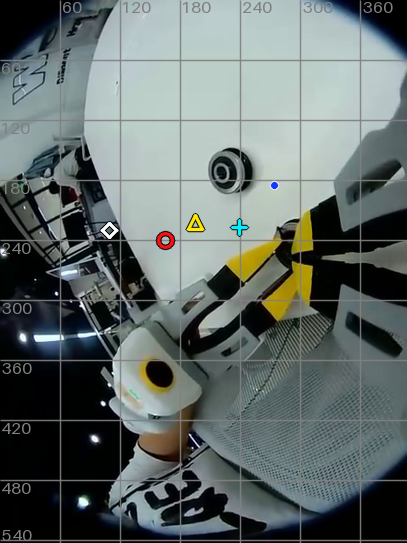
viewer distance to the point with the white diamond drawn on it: 2.061 metres
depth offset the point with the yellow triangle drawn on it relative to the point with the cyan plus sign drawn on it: 0.054 metres
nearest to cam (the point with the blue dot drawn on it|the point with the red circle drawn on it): the point with the blue dot drawn on it
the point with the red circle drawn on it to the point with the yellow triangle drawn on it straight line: 0.128 metres
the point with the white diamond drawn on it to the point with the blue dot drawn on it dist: 2.369 metres
